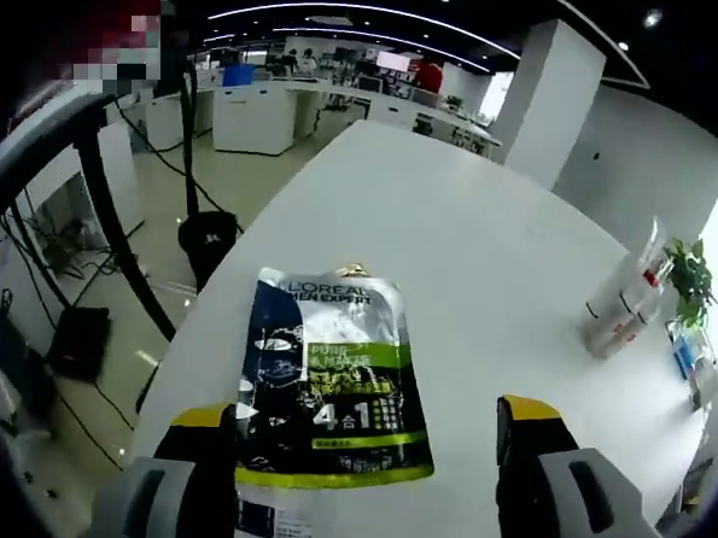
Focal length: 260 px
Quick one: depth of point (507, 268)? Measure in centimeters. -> 29.1
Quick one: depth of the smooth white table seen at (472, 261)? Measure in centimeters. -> 28.2
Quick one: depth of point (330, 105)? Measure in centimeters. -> 429.9
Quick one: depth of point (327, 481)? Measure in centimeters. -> 10.1
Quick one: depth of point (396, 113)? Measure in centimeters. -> 179.3
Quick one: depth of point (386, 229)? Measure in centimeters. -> 29.0
